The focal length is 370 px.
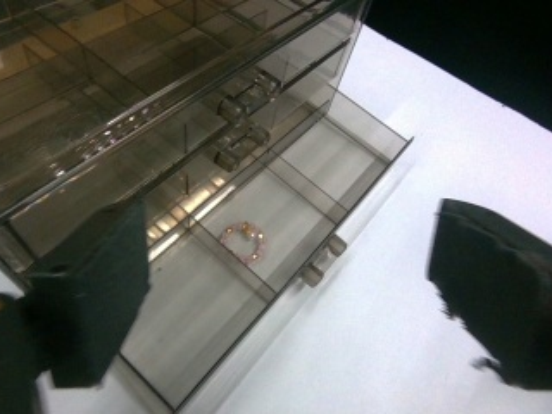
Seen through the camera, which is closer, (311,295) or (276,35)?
(276,35)

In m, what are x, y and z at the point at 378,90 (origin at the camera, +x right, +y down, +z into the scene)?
(0.089, -0.101, 0.329)

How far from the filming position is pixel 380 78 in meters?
0.338

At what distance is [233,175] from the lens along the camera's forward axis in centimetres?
22.4

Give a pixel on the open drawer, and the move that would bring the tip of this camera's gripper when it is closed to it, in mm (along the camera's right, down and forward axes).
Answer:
(338, 163), offset (41, -38, 160)

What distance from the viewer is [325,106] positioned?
0.905 ft

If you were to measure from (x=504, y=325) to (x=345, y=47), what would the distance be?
20.8cm

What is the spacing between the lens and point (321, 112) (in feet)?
0.925

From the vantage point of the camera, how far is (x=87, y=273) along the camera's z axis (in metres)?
0.066

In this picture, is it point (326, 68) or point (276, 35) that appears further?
point (326, 68)

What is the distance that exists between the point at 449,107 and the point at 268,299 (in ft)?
0.798

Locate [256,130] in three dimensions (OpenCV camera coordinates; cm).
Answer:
(-1.1, -4.1, 19.9)

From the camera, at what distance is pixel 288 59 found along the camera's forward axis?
186 millimetres

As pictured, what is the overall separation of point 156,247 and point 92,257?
141mm

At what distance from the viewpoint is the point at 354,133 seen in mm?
284

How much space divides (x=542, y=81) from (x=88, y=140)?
0.498 m

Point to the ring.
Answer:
[245, 240]

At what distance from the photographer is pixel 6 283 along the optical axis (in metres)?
0.183

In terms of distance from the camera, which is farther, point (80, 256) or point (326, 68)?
point (326, 68)
